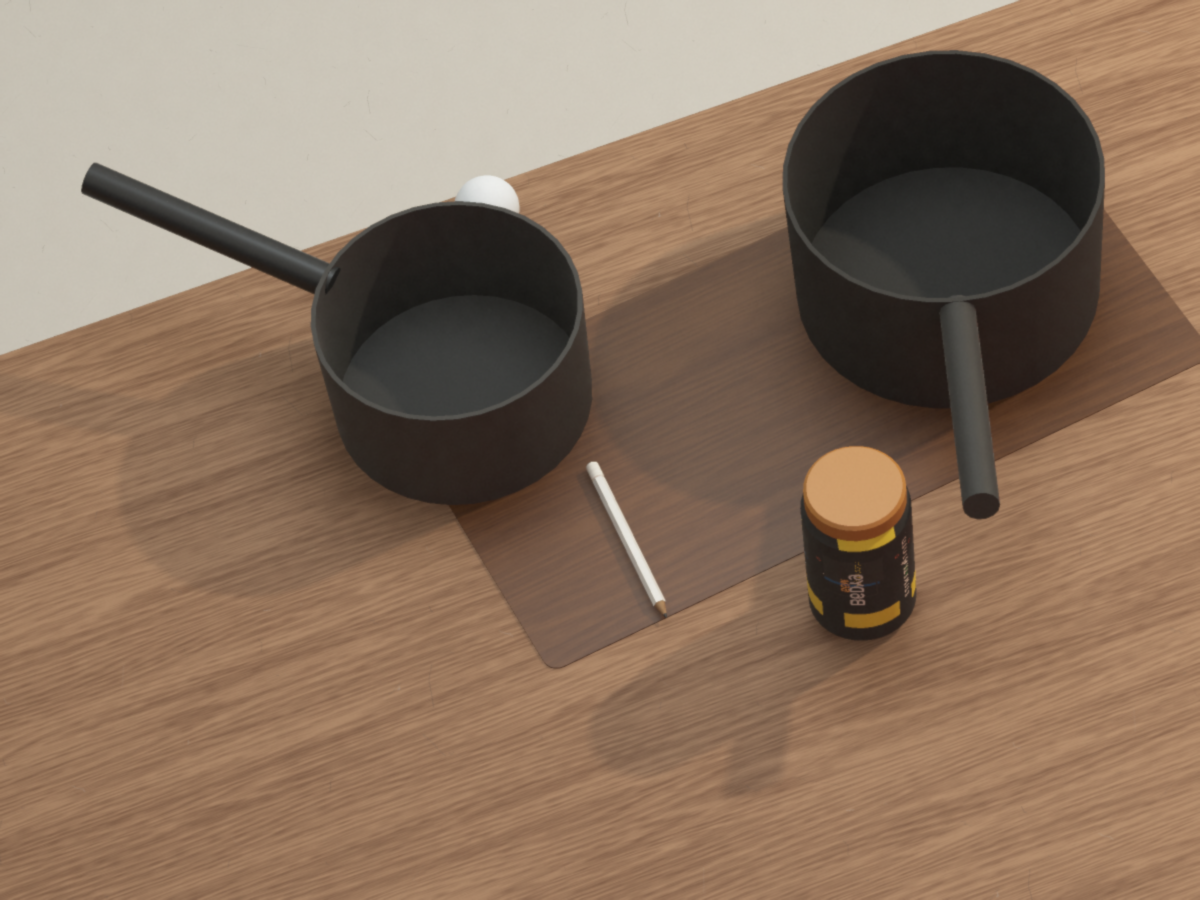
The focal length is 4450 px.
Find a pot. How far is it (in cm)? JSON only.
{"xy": [425, 337], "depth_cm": 286.3}
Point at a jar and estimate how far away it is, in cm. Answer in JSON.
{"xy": [858, 543], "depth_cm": 262.0}
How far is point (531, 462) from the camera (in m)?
2.776
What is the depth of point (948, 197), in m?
2.891
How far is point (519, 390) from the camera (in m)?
2.832
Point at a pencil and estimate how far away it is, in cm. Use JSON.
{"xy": [627, 537], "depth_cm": 275.6}
